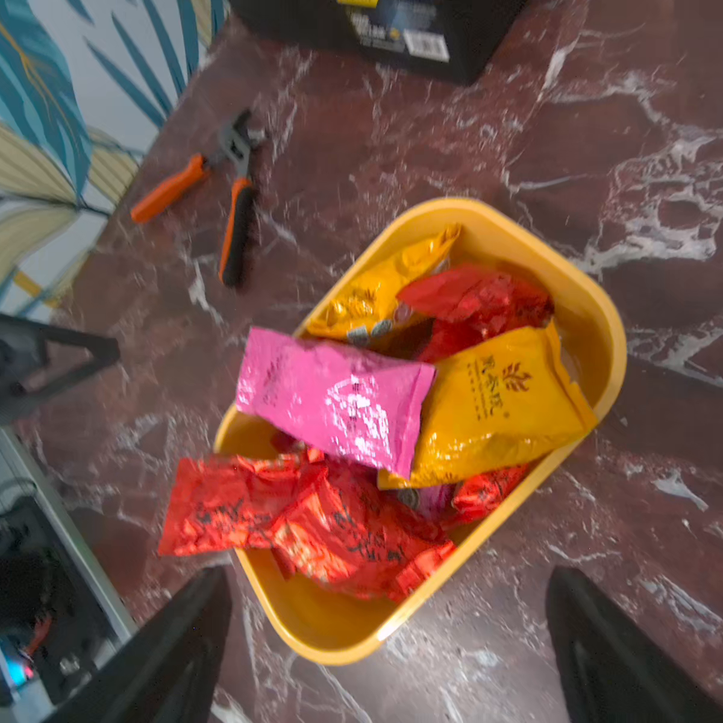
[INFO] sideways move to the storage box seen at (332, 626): Left by 3.1 centimetres
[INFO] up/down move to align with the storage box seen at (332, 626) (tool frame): Down by 14.9 centimetres
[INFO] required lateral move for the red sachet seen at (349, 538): Left
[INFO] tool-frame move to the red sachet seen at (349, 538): Left by 1.9 centimetres / down by 7.8 centimetres / forward by 8.0 centimetres
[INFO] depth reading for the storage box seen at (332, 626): 23.7 centimetres
